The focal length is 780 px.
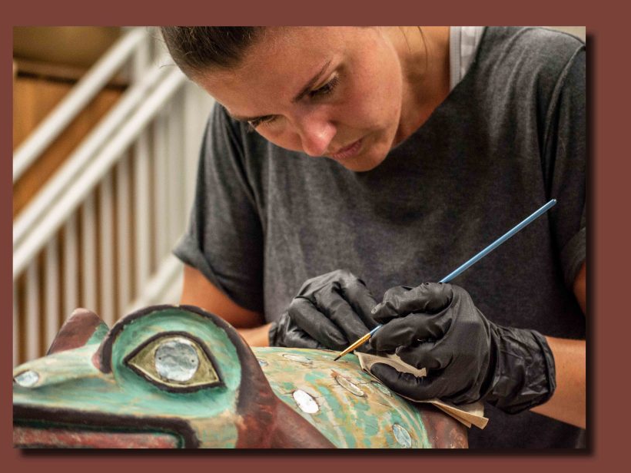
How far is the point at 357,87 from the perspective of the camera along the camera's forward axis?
109 cm

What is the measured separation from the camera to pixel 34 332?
1.19m

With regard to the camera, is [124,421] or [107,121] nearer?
[124,421]

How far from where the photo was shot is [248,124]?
128cm

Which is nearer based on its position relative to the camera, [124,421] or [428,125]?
[124,421]

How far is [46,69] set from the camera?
123cm

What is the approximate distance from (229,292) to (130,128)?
1.06ft

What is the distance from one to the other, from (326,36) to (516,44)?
0.33 meters

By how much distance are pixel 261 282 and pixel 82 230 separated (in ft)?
1.03

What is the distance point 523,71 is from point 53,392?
812 millimetres

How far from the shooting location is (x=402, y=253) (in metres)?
1.21

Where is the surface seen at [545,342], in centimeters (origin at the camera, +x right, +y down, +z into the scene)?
(33, 15, 112)

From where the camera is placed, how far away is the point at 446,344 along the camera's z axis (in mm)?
1007

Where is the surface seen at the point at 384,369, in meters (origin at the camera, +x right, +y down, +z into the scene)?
(0.09, 0.18, 1.06)

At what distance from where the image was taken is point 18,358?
117 cm

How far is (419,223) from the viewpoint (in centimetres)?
122

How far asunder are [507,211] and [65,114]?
2.34 feet

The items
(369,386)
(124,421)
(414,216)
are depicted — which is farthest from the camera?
(414,216)

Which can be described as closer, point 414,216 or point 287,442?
point 287,442

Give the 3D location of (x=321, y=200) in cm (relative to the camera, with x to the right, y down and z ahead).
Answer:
(1, -6, 130)

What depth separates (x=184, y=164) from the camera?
134 centimetres

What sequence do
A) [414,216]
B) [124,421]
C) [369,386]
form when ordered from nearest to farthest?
1. [124,421]
2. [369,386]
3. [414,216]

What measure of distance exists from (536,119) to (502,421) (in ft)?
1.52
